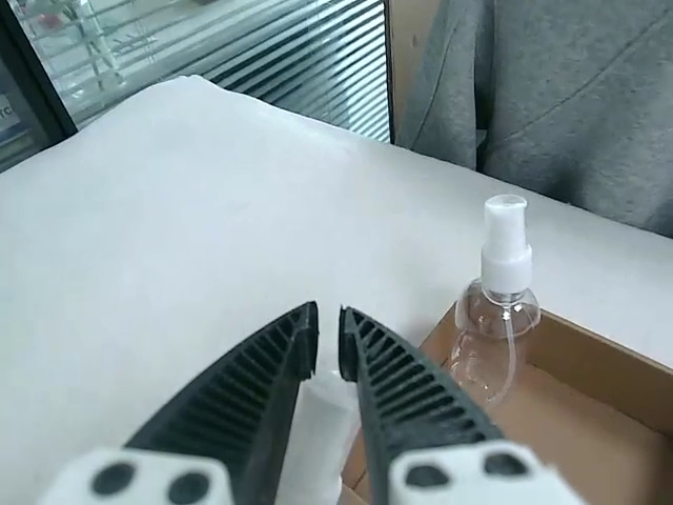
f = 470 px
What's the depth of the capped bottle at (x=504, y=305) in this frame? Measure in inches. 10.0 in
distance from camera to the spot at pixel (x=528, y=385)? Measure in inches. 12.8 in
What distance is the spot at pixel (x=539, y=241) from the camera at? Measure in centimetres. 44.3 cm
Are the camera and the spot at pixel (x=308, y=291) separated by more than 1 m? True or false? False
